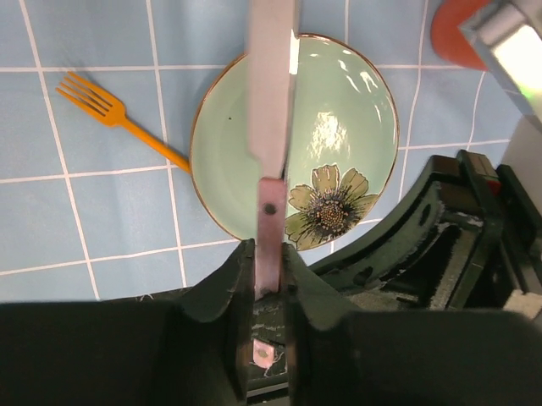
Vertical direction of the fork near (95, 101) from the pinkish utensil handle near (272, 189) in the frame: up
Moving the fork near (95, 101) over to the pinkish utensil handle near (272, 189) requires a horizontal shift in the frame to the right.
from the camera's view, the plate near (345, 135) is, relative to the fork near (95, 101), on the right.
